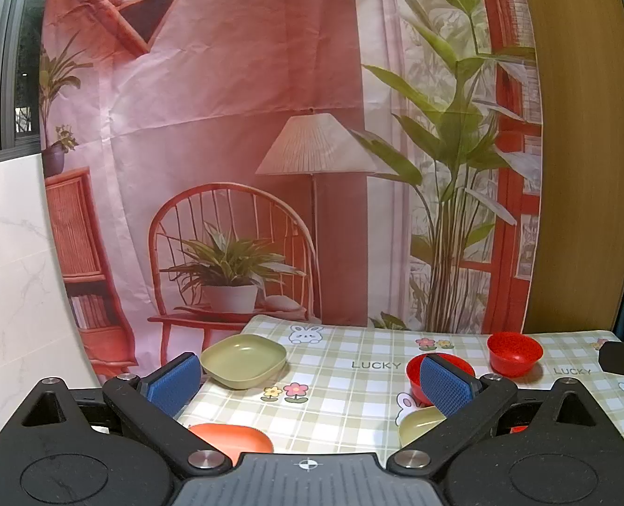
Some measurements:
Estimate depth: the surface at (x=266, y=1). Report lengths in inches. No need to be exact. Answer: Roughly 20 inches.
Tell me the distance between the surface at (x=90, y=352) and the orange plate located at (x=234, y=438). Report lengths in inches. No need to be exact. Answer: Roughly 27 inches.
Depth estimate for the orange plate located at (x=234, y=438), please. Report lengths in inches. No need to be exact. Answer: Roughly 15 inches.
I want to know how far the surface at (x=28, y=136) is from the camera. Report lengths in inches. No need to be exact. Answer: Roughly 27 inches.
